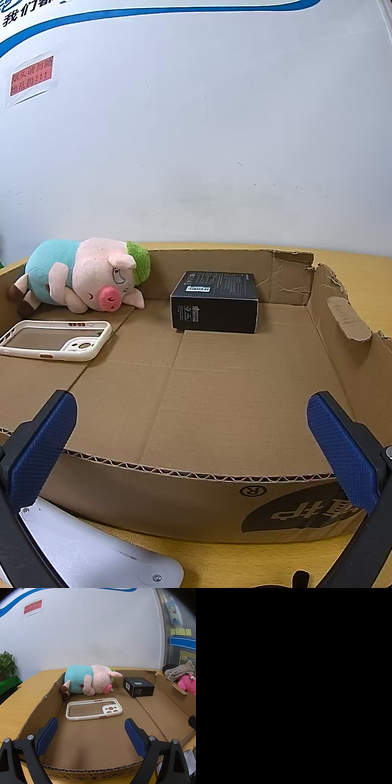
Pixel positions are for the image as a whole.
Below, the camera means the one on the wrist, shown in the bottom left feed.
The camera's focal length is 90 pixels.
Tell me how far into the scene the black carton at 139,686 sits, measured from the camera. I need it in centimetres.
~30.2 cm.
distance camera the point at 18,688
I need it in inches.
~17.3 in.
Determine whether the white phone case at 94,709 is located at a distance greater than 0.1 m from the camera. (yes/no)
Yes.
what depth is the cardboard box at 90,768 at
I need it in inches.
~4.1 in.
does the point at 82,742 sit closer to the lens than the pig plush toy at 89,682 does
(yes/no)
Yes.
